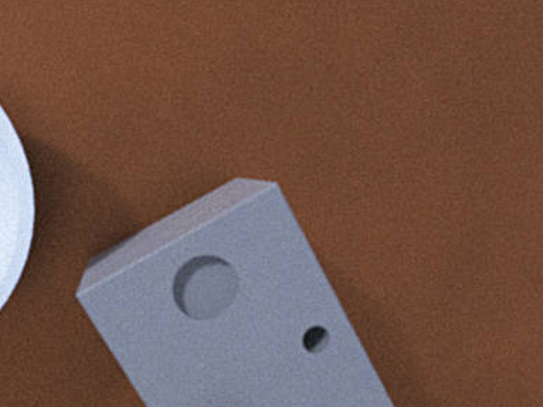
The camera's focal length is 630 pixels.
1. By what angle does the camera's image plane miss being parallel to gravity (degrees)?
77°
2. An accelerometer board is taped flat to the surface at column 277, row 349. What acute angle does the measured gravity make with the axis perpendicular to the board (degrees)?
0°
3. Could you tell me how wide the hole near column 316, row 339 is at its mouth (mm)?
8 mm
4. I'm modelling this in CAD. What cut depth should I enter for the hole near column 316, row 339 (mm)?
15 mm
